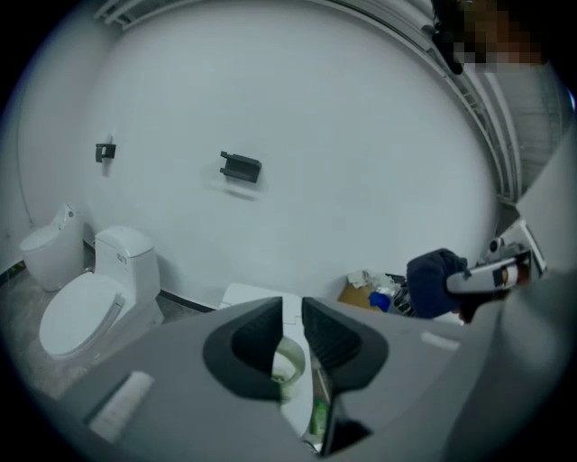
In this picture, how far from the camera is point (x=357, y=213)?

~0.701 m.

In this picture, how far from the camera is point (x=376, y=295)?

~0.623 m.

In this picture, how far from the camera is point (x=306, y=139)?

~0.574 m.

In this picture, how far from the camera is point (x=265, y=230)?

~0.701 m.

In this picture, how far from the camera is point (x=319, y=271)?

~0.801 m.

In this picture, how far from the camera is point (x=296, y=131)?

~0.560 m.

